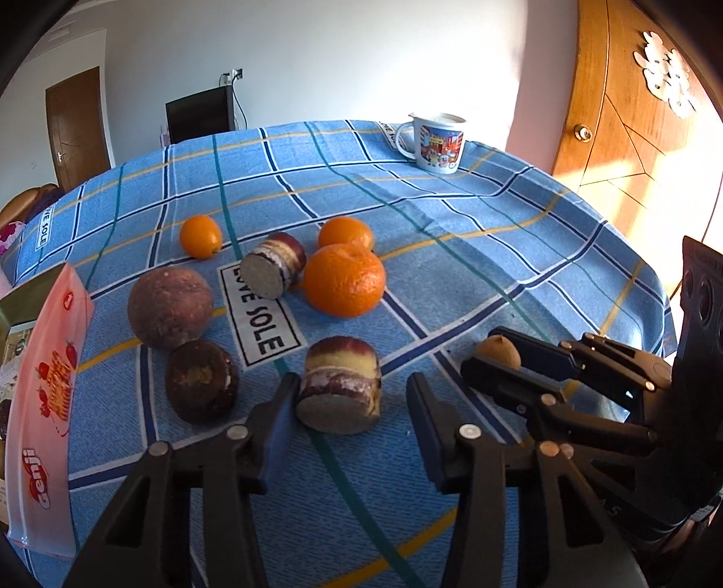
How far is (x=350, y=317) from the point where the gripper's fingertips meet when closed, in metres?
0.037

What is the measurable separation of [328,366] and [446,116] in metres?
0.483

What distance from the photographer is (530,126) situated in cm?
71.0

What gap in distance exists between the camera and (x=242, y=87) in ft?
3.758

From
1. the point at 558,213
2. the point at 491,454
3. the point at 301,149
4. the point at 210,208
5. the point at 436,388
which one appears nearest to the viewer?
the point at 491,454

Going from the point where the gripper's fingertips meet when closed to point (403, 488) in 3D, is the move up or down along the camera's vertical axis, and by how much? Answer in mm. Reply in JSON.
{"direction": "down", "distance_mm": 39}

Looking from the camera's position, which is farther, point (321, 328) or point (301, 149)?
point (301, 149)

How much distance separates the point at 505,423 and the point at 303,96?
1.530 meters

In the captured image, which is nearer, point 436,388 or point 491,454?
point 491,454

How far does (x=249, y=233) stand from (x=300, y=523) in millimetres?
218

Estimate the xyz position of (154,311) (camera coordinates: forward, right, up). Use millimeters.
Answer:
(107, -95, -1)

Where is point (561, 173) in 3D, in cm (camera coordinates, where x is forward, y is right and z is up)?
(70.1, 75.4, 49.7)

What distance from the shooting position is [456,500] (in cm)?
9.0

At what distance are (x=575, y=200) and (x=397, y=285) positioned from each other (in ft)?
1.127

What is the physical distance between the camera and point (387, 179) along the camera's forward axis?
34.0 centimetres

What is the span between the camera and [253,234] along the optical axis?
0.223m

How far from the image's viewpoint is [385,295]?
0.178 m

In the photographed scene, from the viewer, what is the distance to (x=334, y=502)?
0.090 m

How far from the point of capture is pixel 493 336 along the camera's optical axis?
0.133 m

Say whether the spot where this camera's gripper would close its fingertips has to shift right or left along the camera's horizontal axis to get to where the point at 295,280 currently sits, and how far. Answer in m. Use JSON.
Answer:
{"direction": "left", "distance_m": 0.036}

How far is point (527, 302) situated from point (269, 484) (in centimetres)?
19.7

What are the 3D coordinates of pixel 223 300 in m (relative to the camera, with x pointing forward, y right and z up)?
(0.165, -0.085, 0.006)

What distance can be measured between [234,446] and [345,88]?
140.2 cm

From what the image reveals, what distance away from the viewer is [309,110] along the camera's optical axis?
1125 millimetres

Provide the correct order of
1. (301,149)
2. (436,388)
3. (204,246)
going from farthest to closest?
(301,149)
(204,246)
(436,388)

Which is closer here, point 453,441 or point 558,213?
point 453,441

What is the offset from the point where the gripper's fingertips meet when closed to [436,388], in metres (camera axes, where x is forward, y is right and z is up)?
(0.000, 0.042, -0.005)
